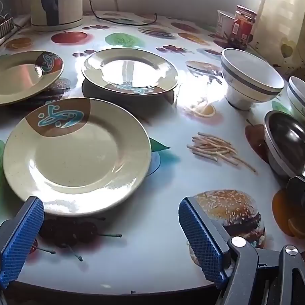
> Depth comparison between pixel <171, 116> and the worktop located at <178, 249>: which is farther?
pixel <171, 116>
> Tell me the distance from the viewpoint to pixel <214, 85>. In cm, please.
34.4
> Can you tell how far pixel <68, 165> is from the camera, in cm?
18.6
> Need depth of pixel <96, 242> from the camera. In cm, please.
15.0
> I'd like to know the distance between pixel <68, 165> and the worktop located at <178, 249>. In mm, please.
128
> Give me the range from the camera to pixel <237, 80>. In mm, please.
260
